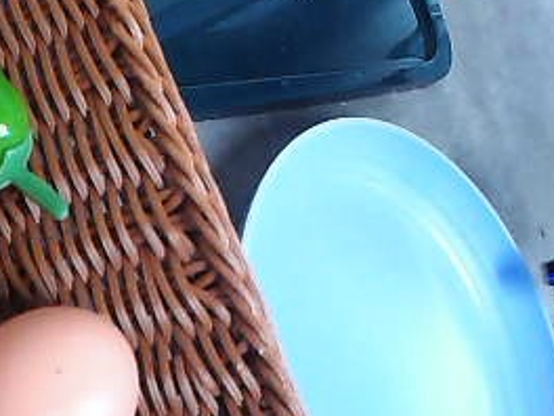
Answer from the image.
(1) closer one? the spot at [508, 19] / the spot at [481, 339]
Solution: the spot at [481, 339]
(2) So how far away from us is the spot at [187, 337] in this picture?
Solution: 9.9 inches
(3) quick q: the spot at [406, 93] farther from cam than the spot at [210, 5]?
Solution: yes
(4) Verify: the spot at [28, 236] has smaller depth from the camera than the spot at [3, 364].
Solution: no
(5) Now find how far the spot at [210, 5] is from the spot at [187, 337].
Solution: 6.5 inches
(6) How far is the spot at [28, 236] to the spot at [481, 339]?
Solution: 9.9 inches
(7) Measure the spot at [3, 364] to the spot at [406, 93], straight line.
Solution: 11.8 inches
